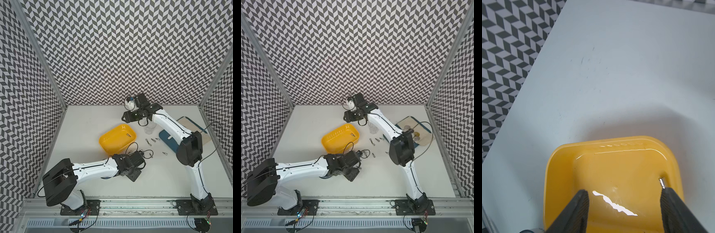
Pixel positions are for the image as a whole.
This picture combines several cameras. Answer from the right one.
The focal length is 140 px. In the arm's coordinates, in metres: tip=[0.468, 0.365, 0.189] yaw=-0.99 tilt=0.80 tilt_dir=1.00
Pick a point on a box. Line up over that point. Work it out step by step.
Box: at (613, 169)
Spot straight below the gripper: (650, 167)
Offset right in the image ≈ -0.071 m
Offset up in the image ≈ -0.007 m
Image right, in the arm's axes = (cos(yaw), sin(yaw)) = (cos(-0.99), sin(-0.99)) = (0.549, -0.836)
Image up, in the arm's axes = (-sin(yaw), cos(yaw)) = (0.836, 0.549)
Move = offset right · image right + offset up · image up = -0.071 · (0.549, -0.836) + (-0.007) · (0.836, 0.549) = (-0.045, 0.056) m
Target = tip + move = (0.468, 0.365) + (-0.045, 0.056) = (0.423, 0.421) m
Distance to move = √((-0.045)² + 0.056²) = 0.072 m
Lined up before moving (within 0.02 m)? 0.072 ≥ 0.02, so no
